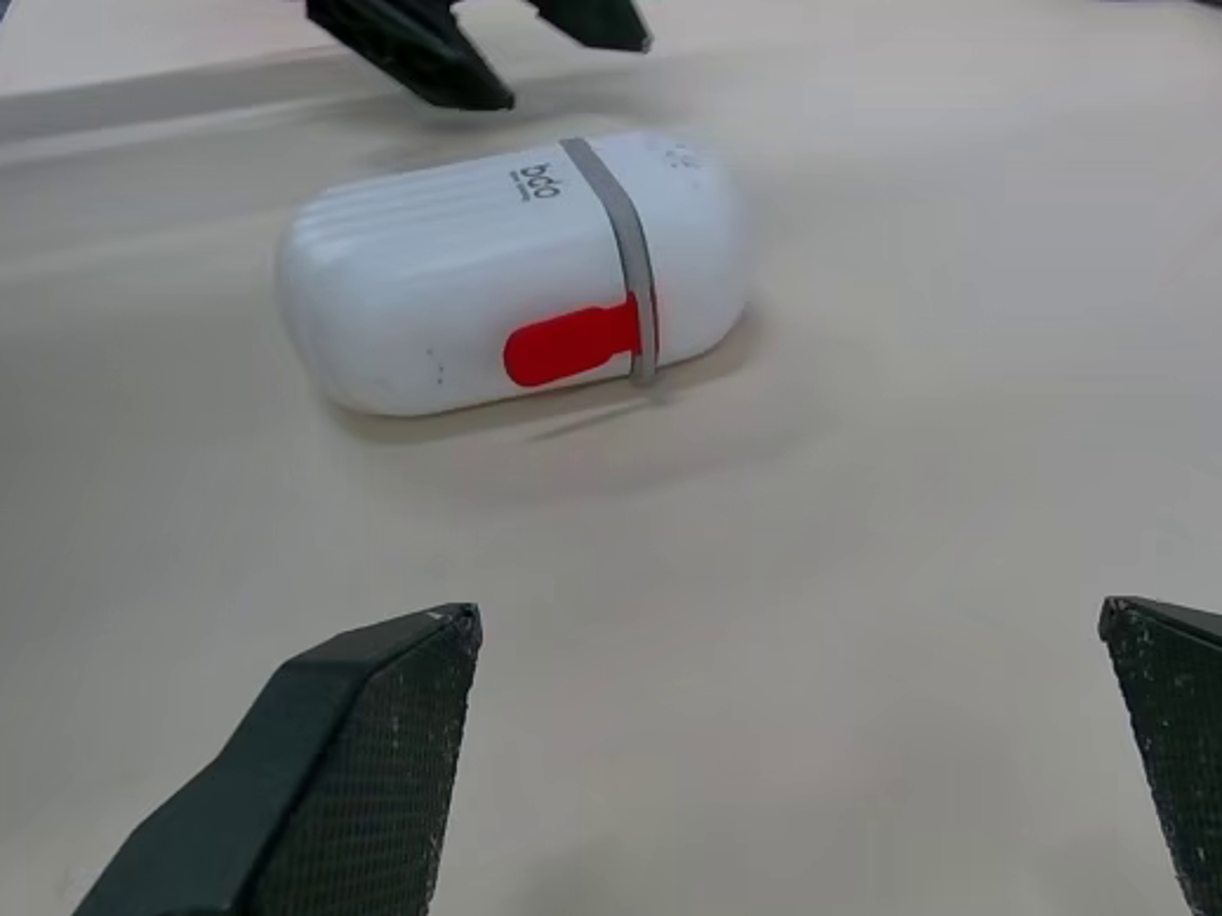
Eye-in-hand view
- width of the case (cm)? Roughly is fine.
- 6 centimeters
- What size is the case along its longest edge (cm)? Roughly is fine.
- 11 centimeters
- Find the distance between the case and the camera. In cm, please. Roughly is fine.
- 20 centimeters
